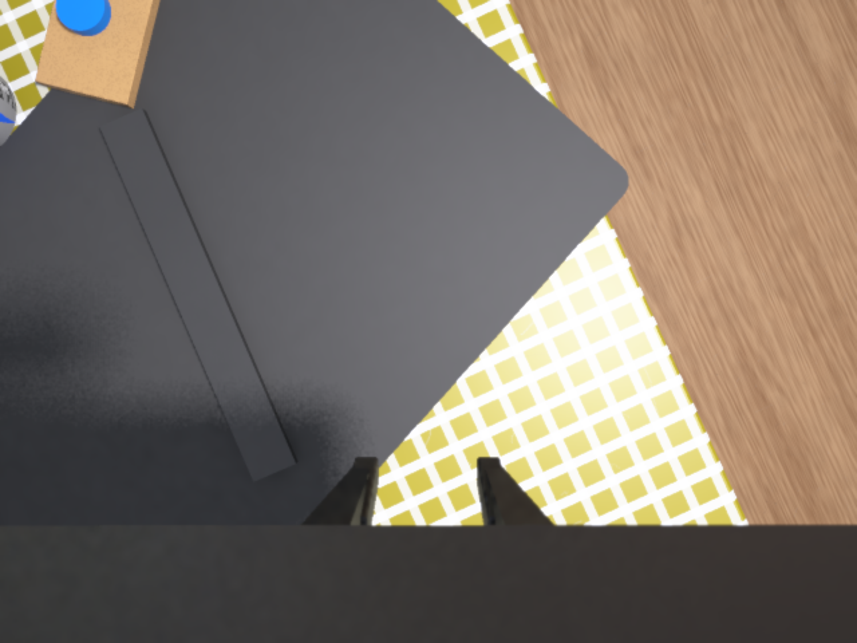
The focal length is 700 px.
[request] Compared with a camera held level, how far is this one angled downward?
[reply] 89 degrees
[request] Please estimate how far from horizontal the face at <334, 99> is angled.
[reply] 0 degrees
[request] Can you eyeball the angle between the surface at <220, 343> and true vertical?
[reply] 90 degrees
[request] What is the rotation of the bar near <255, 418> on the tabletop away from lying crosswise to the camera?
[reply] 67 degrees
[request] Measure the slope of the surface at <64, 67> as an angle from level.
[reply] 0 degrees
